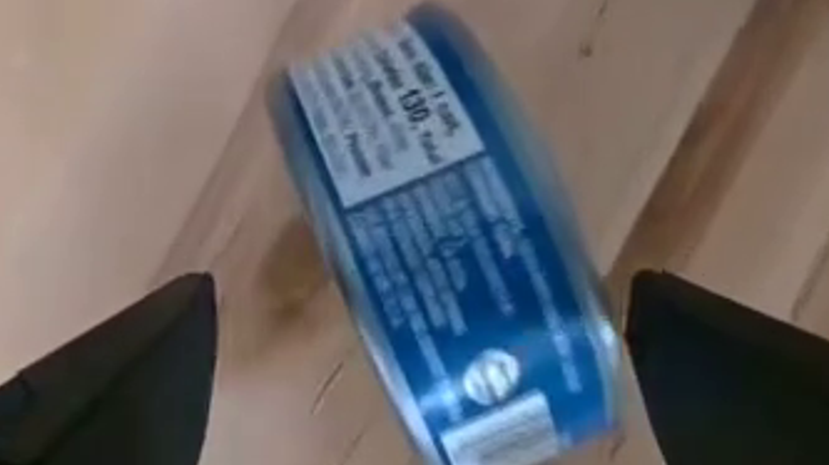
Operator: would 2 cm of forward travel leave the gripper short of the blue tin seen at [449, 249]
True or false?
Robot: False
